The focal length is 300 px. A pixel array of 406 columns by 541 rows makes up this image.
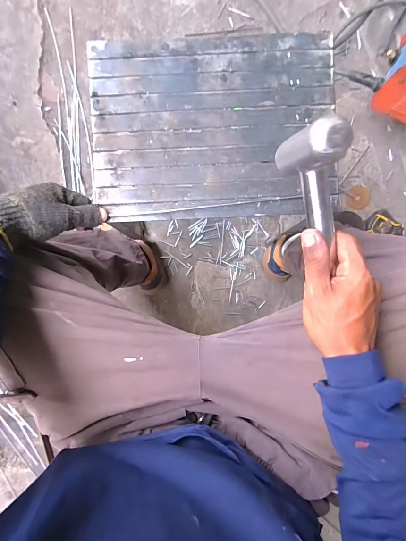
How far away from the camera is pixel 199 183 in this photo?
0.433 meters

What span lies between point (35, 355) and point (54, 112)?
2.480 feet

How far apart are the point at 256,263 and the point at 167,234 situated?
0.256 meters

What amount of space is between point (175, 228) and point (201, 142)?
0.396 m

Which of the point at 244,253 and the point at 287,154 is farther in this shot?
the point at 244,253

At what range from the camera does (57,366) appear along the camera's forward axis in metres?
0.355

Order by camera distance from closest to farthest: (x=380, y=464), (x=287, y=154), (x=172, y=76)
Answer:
(x=380, y=464) → (x=287, y=154) → (x=172, y=76)

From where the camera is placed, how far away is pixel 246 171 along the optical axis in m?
0.436

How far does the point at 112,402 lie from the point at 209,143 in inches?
14.77

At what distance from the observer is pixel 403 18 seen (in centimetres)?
75.0

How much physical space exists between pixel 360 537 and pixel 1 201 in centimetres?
50.5

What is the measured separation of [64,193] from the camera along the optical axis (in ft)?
1.313

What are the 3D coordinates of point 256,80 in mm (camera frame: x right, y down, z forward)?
(74, -265, 441)

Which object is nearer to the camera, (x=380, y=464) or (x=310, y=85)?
(x=380, y=464)

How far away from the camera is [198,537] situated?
0.219m

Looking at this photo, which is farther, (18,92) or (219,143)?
(18,92)

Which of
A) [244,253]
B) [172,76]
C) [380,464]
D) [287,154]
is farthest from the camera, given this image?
[244,253]

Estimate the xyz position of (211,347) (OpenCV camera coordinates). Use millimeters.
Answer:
(11, 103, 382)

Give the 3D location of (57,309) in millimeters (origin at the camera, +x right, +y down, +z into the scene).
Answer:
(-182, 50, 362)

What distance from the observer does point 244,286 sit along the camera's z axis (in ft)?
2.679

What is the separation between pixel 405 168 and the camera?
0.829 meters

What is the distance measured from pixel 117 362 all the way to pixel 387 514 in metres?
0.305

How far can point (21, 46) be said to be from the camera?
2.775 feet
